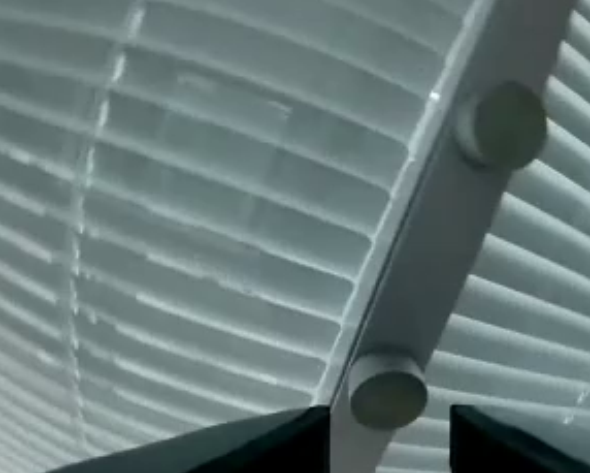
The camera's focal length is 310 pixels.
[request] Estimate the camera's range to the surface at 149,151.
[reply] 0.141 meters
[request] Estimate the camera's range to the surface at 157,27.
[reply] 0.129 meters
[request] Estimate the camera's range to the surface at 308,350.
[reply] 0.152 meters
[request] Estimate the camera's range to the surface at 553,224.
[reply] 0.131 meters
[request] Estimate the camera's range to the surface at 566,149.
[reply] 0.122 meters
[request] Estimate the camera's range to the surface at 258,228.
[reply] 0.143 meters
